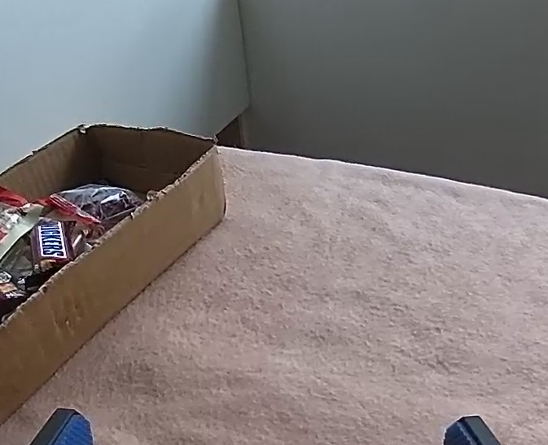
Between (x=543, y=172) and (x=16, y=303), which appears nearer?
(x=16, y=303)

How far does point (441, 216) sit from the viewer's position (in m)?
0.377

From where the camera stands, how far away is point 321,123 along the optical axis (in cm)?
90.8

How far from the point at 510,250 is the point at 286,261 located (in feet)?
0.539

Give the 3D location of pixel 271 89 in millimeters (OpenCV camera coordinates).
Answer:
(-4, -247, 909)

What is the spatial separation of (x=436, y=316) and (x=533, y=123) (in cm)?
60.7

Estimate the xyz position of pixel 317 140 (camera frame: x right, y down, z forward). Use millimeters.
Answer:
(80, -155, 931)

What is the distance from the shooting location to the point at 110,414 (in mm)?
245

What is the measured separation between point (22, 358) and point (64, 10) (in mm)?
402

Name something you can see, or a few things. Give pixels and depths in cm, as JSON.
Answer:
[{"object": "brown cloth", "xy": [424, 338], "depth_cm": 27.9}]

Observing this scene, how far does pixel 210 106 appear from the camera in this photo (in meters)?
0.817

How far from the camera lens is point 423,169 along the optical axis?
0.878 m

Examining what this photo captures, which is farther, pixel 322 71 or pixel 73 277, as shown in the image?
pixel 322 71

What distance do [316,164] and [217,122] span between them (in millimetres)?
428

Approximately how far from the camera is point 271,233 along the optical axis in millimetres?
372

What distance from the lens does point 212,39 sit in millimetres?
779

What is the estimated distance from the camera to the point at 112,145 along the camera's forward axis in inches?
17.22

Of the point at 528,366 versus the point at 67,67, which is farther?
the point at 67,67
